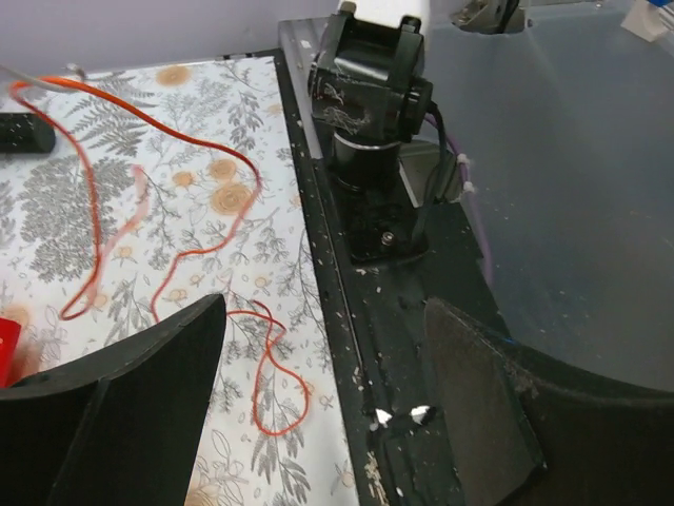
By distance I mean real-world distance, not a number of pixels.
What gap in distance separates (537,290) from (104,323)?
35.0 cm

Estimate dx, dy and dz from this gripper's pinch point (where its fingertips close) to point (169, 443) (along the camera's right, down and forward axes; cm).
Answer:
(-3.7, 2.6, -5.2)

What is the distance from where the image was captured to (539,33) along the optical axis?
562 mm

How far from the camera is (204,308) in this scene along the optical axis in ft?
0.415

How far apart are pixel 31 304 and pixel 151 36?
0.372 meters

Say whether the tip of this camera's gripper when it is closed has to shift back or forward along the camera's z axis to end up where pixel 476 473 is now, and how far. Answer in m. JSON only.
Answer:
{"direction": "back", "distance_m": 0.052}

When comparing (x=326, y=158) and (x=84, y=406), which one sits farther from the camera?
(x=326, y=158)

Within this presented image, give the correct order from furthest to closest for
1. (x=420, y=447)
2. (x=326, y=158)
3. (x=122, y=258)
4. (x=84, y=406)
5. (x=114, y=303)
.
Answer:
(x=326, y=158), (x=122, y=258), (x=114, y=303), (x=420, y=447), (x=84, y=406)

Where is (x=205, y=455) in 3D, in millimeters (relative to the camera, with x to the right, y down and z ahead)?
(-81, 131, 270)

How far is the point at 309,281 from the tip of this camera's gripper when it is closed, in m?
0.193

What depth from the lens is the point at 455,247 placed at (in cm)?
36.5

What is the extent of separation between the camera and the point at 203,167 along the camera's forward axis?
0.413 meters

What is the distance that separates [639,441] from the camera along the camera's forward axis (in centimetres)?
5.0

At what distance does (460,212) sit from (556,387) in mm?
333

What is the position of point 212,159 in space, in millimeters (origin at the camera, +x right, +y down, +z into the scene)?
(-118, -98, 418)

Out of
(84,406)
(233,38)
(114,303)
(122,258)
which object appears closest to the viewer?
(84,406)

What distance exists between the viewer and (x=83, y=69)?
0.530m

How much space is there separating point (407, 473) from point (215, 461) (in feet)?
0.413

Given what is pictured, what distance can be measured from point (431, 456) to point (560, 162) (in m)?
0.325

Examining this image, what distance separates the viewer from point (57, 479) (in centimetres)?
6.1

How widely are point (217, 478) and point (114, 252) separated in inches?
8.14

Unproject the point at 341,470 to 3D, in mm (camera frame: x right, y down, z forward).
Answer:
(8, 139, 266)

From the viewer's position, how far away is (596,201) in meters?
0.397

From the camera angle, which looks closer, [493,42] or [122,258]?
[122,258]

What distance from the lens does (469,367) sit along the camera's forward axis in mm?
102

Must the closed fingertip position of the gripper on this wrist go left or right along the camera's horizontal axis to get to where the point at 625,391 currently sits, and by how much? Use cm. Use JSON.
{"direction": "right", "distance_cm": 5.0}

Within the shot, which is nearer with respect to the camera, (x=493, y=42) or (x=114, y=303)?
(x=114, y=303)
